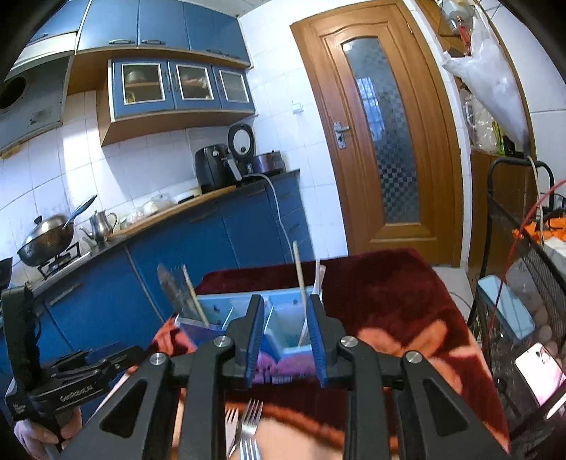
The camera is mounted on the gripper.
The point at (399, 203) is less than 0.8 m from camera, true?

no

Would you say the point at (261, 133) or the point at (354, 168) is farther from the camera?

the point at (261, 133)

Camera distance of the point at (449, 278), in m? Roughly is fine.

1.1 m

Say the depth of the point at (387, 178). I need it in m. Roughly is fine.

1.2 m

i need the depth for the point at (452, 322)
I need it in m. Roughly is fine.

0.2 m

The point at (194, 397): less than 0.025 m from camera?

no

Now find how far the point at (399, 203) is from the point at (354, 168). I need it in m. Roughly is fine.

0.4 m

